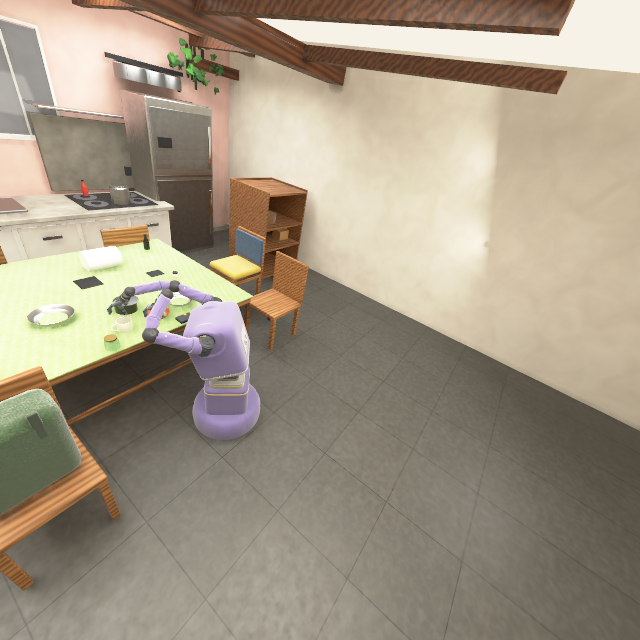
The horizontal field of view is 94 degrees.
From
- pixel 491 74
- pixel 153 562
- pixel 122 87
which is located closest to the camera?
pixel 153 562

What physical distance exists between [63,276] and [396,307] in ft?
13.728

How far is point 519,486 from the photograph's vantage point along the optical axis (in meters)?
2.644

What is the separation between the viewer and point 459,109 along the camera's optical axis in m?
3.453

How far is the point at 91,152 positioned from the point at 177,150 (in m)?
1.104

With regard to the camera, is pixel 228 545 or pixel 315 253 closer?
pixel 228 545

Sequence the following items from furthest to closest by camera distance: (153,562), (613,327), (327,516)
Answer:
(613,327) → (327,516) → (153,562)

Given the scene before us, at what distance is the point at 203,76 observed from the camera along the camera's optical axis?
451.6 centimetres

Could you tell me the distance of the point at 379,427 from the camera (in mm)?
2887

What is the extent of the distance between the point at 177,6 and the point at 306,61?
5.284 ft

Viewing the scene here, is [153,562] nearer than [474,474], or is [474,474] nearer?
[153,562]

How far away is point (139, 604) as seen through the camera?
1.615 m

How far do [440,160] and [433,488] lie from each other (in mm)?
3707

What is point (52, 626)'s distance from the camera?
4.907ft

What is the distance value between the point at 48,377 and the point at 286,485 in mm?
1723

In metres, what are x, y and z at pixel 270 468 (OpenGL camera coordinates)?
(-0.395, -1.185, -2.359)

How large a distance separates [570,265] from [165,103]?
5400 mm

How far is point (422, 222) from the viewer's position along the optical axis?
13.602 feet

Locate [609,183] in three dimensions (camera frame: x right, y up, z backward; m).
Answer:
(2.912, 1.373, -2.975)

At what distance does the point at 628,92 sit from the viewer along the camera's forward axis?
2.701 m

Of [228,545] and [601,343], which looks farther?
[601,343]

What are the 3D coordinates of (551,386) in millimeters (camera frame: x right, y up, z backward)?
(3094, -889, -3952)

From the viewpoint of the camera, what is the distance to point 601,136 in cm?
289.2
